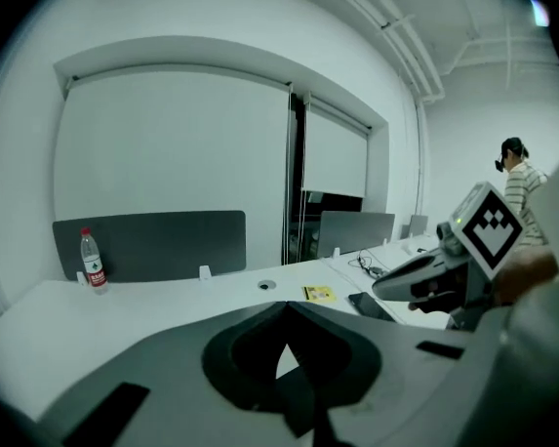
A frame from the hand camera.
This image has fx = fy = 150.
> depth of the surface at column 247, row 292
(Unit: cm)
46.2 centimetres.
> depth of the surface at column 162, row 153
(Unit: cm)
52.0 centimetres.
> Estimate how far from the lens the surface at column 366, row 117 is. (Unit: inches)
37.6 inches.
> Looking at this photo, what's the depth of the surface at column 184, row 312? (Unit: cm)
33.5 centimetres.
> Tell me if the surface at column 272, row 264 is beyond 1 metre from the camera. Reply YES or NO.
NO.
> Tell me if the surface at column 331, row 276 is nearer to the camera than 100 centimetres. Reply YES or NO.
YES.
